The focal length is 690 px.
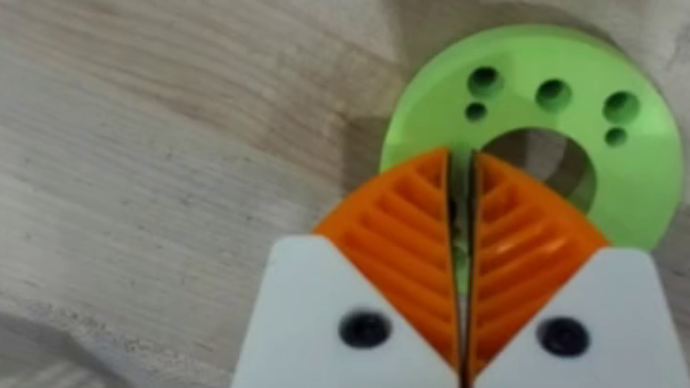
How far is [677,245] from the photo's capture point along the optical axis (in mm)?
227

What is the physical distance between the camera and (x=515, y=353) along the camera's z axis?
0.359ft

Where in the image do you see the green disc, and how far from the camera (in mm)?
(592, 136), 204 mm

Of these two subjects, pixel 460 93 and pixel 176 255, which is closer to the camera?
pixel 460 93

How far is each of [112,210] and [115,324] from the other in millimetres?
47

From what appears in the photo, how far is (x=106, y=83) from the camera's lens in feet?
0.751

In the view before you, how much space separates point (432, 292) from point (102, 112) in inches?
5.67

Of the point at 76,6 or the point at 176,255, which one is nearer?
the point at 76,6

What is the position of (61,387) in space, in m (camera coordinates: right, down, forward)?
(-0.106, 0.073, 0.286)

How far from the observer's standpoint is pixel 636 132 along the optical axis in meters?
0.201

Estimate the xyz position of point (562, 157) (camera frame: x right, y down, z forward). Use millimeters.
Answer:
(73, -12, 223)

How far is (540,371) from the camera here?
0.106 metres

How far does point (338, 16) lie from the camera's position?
0.209 metres

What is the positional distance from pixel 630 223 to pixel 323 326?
0.132 metres

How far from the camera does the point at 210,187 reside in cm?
24.0

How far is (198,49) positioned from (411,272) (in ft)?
0.383

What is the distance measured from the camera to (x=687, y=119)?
8.19 inches

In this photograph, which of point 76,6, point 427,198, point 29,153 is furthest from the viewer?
point 29,153
